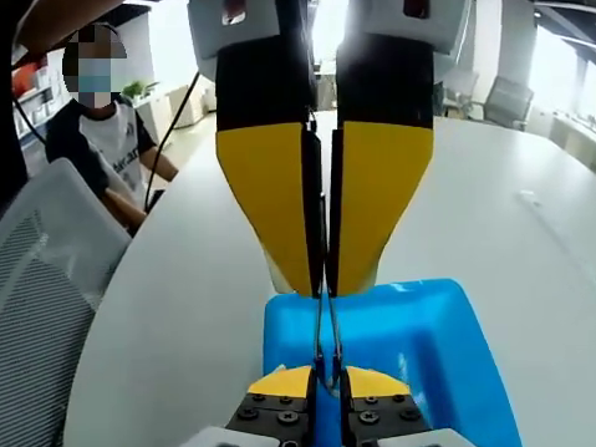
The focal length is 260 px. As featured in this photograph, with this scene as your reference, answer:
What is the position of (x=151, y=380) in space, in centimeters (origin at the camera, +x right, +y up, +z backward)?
(-11.9, -11.5, -15.4)

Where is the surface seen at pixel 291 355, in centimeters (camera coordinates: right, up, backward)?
(-0.6, -8.2, -15.1)

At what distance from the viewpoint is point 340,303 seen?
146 mm

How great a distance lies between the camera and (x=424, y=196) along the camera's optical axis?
31.5 cm

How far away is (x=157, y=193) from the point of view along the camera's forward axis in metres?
0.852

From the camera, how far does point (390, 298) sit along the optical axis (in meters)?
0.145

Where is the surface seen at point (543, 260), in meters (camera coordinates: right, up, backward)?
(0.278, -0.035, -0.201)

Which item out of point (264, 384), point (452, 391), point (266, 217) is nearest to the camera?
point (266, 217)

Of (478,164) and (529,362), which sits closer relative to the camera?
(529,362)

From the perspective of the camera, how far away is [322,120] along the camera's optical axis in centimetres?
62.4

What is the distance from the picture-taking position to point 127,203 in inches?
23.19

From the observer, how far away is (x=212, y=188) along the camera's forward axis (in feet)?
1.239

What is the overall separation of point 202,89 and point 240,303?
14.951ft

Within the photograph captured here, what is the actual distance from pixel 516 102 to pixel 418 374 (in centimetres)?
259.8

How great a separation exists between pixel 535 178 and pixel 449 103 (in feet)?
9.004

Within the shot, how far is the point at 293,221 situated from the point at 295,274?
0.015 metres

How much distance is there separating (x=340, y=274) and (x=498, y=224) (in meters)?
0.304

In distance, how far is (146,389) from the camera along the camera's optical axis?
147mm

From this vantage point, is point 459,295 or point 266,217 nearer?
point 266,217

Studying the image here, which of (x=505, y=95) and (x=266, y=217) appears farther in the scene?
(x=505, y=95)

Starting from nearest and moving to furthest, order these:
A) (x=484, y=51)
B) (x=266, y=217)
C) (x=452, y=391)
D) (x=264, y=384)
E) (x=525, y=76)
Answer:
(x=266, y=217)
(x=264, y=384)
(x=452, y=391)
(x=525, y=76)
(x=484, y=51)

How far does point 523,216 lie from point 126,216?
32.38 inches

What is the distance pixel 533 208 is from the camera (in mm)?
281
